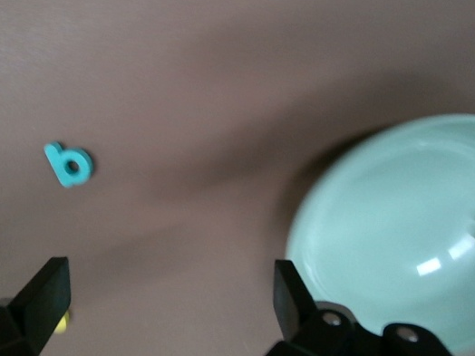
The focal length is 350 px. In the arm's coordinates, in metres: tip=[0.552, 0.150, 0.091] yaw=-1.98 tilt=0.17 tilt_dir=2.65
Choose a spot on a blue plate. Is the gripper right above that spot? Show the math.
Blue plate: at (388, 235)
Where the gripper would land: (183, 186)
Offset right in the picture ≈ 0.155 m
Offset up in the picture ≈ -0.043 m
Picture right, in the arm's axes = (cos(yaw), sin(yaw)) = (cos(-1.98), sin(-1.98)) = (-0.398, -0.917)
Picture up, in the arm's axes = (-sin(yaw), cos(yaw)) = (0.917, -0.398)
Move = offset right × picture right + offset up × picture up = 0.155 × (-0.398, -0.917) + (-0.043) × (0.917, -0.398) = (-0.101, -0.125) m
Goal = tip + move = (0.552, 0.150) + (-0.101, -0.125) = (0.451, 0.025) m
Distance to move = √((-0.101)² + (-0.125)²) = 0.161 m
Lined up (within 0.02 m)? 0.161 ≥ 0.02, so no
